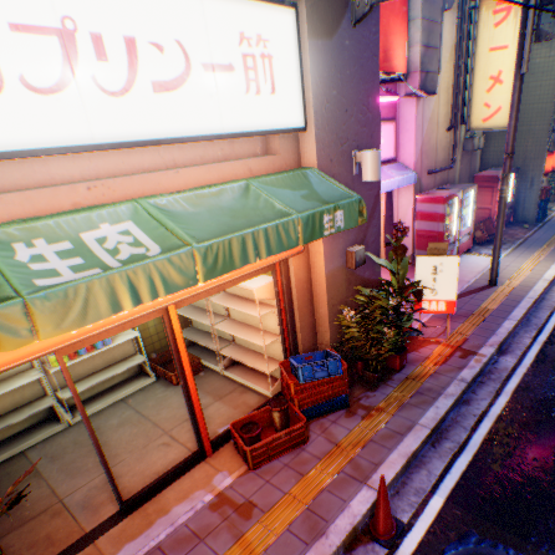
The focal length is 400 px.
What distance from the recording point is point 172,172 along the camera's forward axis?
4.48 metres

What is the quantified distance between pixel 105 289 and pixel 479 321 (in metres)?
7.60

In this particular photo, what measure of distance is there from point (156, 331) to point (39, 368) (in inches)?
85.0

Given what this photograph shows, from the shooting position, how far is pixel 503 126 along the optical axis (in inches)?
457

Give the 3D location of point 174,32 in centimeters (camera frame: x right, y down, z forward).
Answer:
(-91, -223, 413)

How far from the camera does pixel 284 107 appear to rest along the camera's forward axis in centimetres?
519

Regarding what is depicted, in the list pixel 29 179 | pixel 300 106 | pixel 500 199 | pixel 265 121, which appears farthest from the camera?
pixel 500 199

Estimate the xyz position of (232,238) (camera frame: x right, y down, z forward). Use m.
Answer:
(-0.40, -0.34, 3.86)

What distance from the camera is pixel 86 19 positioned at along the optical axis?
3.63 meters

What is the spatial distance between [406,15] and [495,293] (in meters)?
6.62

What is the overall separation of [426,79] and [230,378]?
8348mm

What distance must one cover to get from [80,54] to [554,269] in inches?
457

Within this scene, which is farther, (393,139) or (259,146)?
(393,139)

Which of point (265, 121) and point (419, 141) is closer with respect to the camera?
point (265, 121)

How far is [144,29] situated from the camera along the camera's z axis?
394cm

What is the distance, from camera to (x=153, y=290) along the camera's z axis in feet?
11.1

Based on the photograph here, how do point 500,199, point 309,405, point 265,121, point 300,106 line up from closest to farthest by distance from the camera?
point 265,121 → point 300,106 → point 309,405 → point 500,199

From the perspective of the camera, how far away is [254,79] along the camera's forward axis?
483 centimetres

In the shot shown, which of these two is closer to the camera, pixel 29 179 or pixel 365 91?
pixel 29 179

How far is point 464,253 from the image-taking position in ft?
41.2

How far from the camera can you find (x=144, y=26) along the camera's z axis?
394cm

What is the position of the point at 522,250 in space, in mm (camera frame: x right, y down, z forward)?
(7894, -850, 12151)

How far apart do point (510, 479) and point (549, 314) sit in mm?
5405
